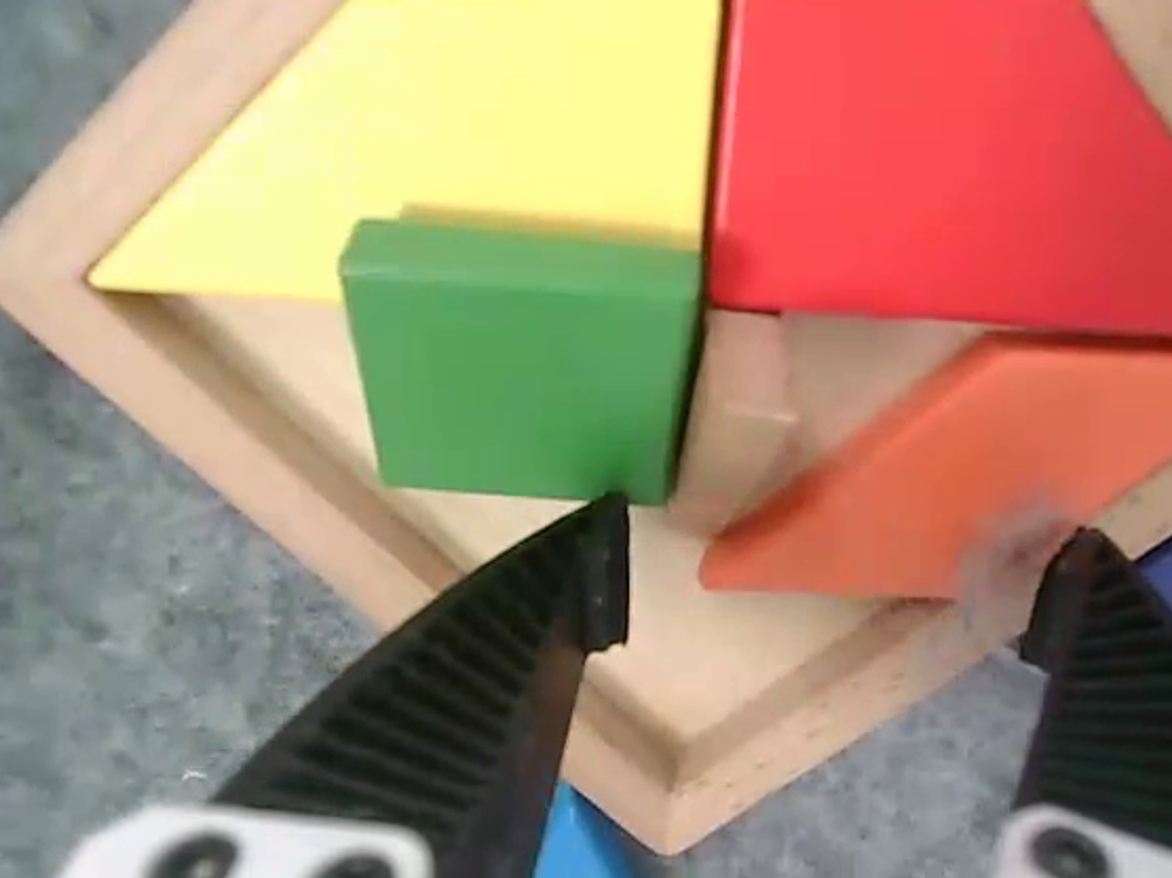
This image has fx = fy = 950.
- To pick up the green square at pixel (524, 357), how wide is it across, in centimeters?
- 3.6 centimeters wide.
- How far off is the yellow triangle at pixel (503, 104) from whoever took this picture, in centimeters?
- I'd estimate 10.1 centimeters.
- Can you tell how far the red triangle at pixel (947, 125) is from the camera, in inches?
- Around 4.0 inches.
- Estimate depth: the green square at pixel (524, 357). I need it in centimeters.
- The green square at pixel (524, 357) sits about 10.3 centimeters away.
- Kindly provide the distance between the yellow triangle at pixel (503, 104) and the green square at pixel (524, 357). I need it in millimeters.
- Straight line: 27 millimeters.
